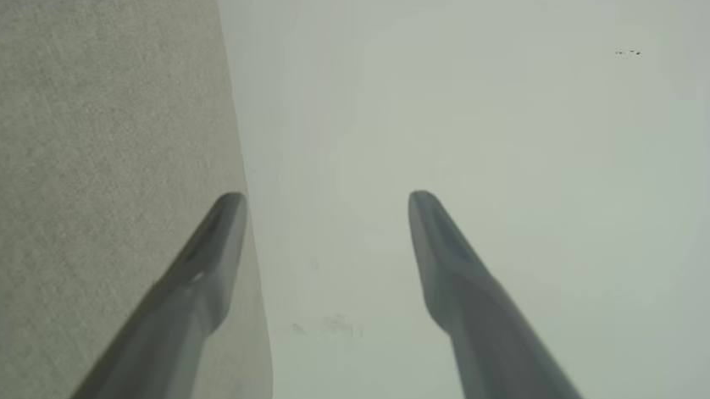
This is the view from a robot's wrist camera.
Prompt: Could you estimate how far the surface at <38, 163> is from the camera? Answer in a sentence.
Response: The depth is 15.5 centimeters.

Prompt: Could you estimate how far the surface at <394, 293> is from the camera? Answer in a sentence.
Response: The depth is 88.0 centimeters.

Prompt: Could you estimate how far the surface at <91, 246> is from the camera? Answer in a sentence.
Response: The depth is 18.8 centimeters.

